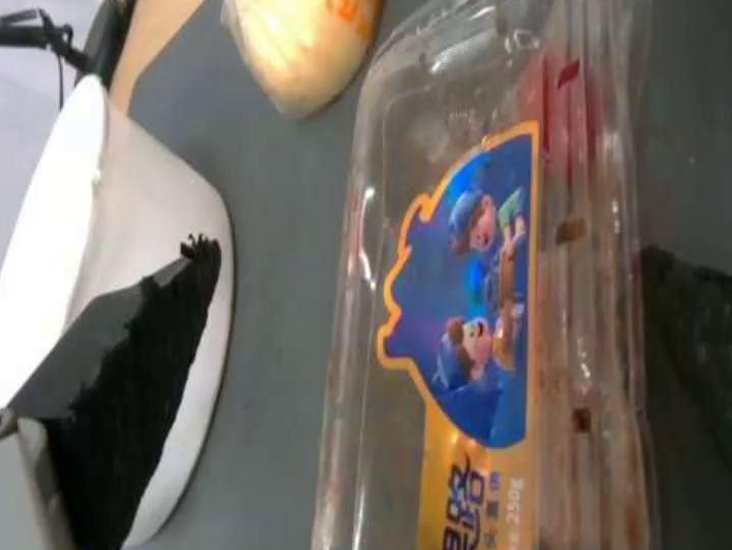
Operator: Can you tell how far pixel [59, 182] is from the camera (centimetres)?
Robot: 35.4 cm
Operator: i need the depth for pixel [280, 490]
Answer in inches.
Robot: 9.7 in
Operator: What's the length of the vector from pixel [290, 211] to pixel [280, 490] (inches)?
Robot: 4.5 in
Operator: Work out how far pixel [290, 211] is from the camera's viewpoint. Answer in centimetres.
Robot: 28.6 cm
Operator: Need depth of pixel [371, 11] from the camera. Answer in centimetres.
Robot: 24.8 cm
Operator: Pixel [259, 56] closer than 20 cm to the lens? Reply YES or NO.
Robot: NO
